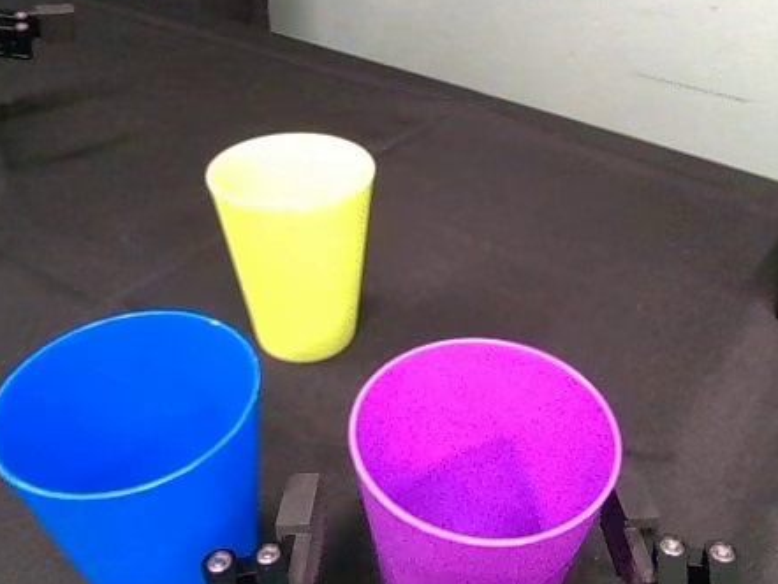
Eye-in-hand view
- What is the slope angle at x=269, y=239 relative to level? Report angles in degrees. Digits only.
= 83
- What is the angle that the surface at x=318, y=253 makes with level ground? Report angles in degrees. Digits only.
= 82
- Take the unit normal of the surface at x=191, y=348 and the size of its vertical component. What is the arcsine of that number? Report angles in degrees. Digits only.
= 4
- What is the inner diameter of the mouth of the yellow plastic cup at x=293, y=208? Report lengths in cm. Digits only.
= 5.9
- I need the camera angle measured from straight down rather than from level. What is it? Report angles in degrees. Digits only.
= 52
